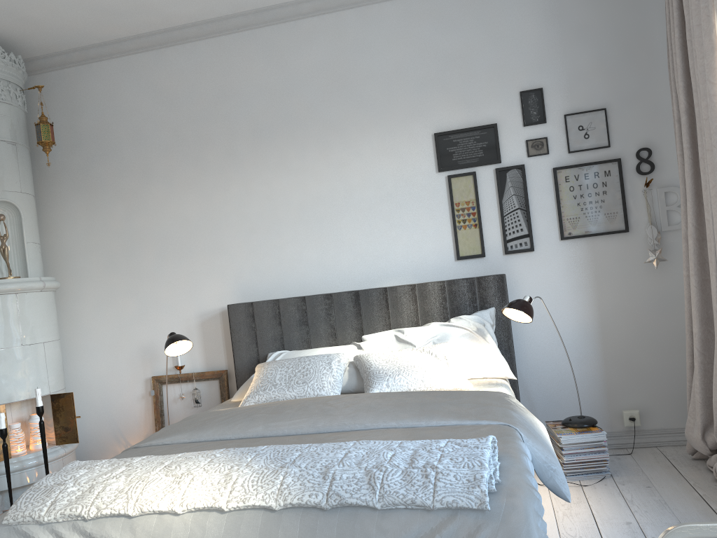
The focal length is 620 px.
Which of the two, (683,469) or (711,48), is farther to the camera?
(683,469)

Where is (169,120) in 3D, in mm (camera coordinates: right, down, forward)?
(-1233, -1038, 4042)

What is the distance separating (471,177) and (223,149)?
1578mm

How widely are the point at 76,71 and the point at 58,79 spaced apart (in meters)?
0.15

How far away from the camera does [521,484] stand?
5.45ft

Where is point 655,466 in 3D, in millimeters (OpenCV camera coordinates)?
(1504, 940, 3141)

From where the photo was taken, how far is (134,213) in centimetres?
411

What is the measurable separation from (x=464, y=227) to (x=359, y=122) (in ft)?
2.97

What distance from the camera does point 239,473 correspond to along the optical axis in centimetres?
177

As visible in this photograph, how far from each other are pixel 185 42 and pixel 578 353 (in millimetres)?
3101

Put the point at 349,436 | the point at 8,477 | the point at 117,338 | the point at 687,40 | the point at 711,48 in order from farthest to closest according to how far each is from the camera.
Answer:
the point at 117,338
the point at 8,477
the point at 687,40
the point at 711,48
the point at 349,436

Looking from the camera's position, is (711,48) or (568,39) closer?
(711,48)

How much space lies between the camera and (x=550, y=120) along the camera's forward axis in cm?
355

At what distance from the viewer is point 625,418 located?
3.47m

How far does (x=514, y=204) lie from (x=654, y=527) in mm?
1835

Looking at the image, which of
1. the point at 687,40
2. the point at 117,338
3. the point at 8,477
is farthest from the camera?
the point at 117,338

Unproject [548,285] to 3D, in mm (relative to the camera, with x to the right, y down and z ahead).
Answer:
(1095, 29, 3576)

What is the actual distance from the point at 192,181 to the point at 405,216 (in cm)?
141

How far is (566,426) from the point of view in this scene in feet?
10.5

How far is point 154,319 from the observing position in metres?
4.10

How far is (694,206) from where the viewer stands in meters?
2.96

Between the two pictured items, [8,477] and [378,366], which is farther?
[8,477]

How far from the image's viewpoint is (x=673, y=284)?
3437 mm
